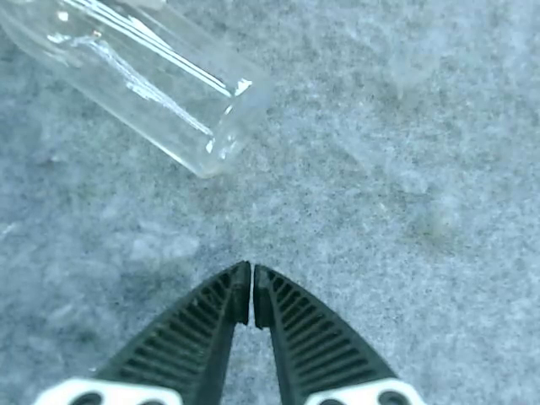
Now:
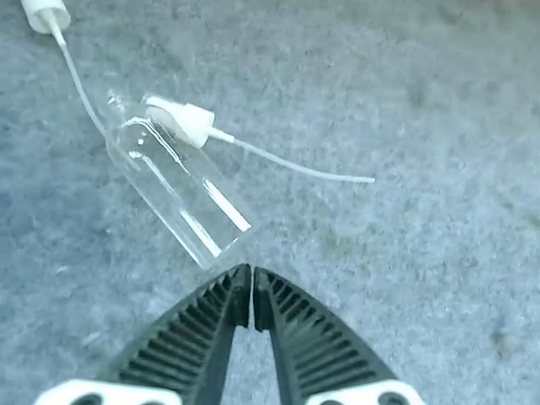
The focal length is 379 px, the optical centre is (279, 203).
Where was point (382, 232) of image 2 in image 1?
[465, 66]
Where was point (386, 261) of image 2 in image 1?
[481, 107]
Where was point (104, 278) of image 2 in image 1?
[69, 228]
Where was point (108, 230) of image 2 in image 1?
[55, 158]
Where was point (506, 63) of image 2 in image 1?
out of view
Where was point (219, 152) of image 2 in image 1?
[188, 11]
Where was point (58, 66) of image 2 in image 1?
out of view
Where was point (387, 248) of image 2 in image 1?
[479, 87]
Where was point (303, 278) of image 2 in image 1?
[360, 160]
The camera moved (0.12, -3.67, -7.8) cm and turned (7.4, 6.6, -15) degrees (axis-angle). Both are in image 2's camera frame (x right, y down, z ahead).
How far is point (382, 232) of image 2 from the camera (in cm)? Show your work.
In image 1: (465, 66)
Lens distortion: small
With the camera's turn undone = (465, 66) rotated by (-7.4, -6.6, 15) degrees = (430, 167)
Disparity in y = 167 − 232 = -65 px
Pixels from centre = 167 − 203 = -36 px
Depth = (focal length × move down − pixels from centre × move ahead) ÷ disparity = (379 × (-3.67) − (-36) × (-7.8)) ÷ (-65) = (-1390.93 − 280.8) ÷ (-65) = -1671.73 ÷ (-65) = 25.7 cm
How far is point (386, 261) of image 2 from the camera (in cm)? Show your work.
In image 1: (481, 107)
Lens distortion: small
With the camera's turn undone = (481, 107) rotated by (-7.4, -6.6, 15) degrees = (436, 207)
Disparity in y = 207 − 261 = -54 px
Pixels from centre = 207 − 203 = 4 px
Depth = (focal length × move down − pixels from centre × move ahead) ÷ disparity = (379 × (-3.67) − 4 × (-7.8)) ÷ (-54) = (-1390.93 − (-31.2)) ÷ (-54) = -1359.73 ÷ (-54) = 25.2 cm
